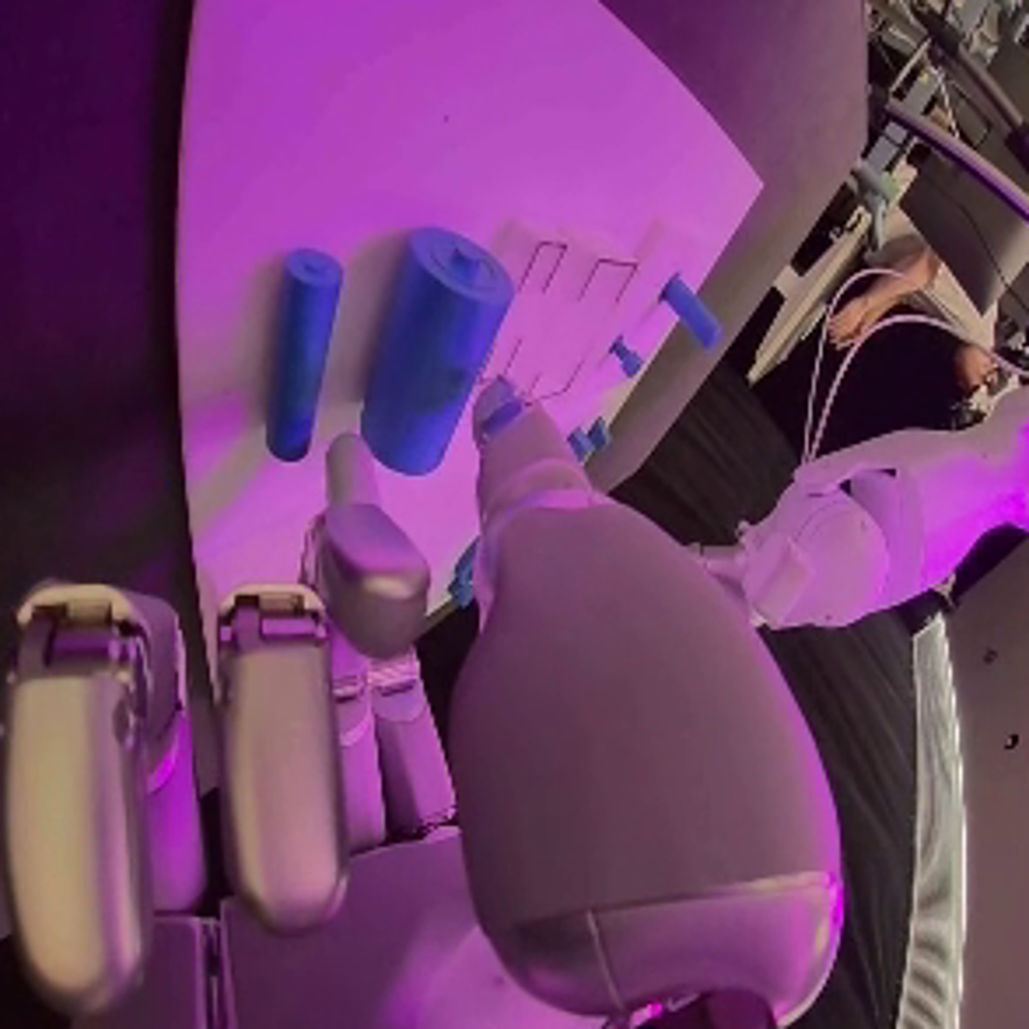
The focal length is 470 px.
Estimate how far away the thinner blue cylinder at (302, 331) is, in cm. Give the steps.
Real span ≈ 4.8 cm
Edge pixels: (282, 456), (316, 252)
Span in the image = sqrt((316 - 282)^2 + (456 - 252)^2) = 207 px
Distance from the camera = focal length * real span / span in the image = 470 * 4.8 / 207 = 10.9 cm
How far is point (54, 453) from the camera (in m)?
0.09
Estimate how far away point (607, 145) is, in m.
0.14
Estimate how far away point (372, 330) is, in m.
0.14
